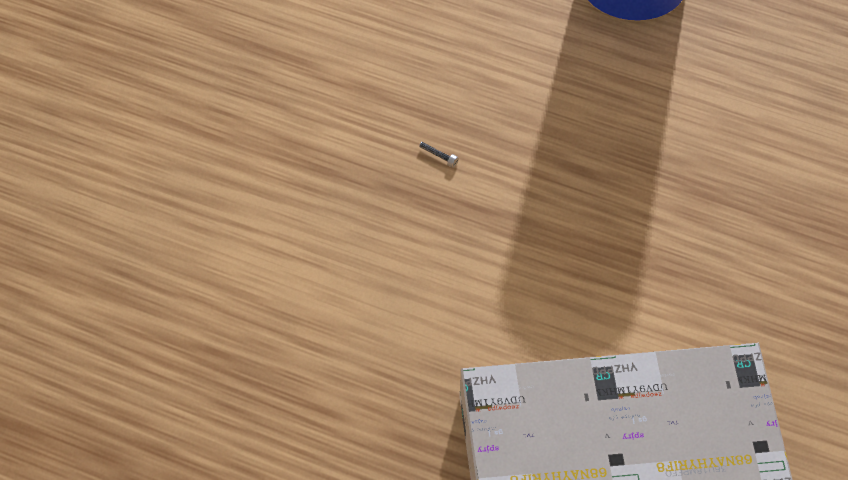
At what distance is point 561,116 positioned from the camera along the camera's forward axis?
89.9 centimetres

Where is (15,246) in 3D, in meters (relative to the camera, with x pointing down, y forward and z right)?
(0.003, 0.854, -0.180)

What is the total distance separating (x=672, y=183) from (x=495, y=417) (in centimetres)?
16.3

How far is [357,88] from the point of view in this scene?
0.908 m

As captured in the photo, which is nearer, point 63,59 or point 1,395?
point 1,395

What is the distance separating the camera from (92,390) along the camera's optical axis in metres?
0.811

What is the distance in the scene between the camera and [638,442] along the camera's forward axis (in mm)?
771

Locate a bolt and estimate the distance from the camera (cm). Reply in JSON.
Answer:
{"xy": [449, 159], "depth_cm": 87.8}

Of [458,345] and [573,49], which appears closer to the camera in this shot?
[458,345]

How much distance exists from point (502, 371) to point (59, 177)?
0.230m

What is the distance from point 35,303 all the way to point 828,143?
366mm

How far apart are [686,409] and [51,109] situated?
1.081 feet

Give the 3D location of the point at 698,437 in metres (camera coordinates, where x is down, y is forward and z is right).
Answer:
(0.079, 0.773, 0.110)

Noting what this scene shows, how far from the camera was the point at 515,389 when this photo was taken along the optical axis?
78.5 cm

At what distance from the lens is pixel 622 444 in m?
0.771

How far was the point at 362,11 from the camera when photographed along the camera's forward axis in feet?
3.072

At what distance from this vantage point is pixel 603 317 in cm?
83.5
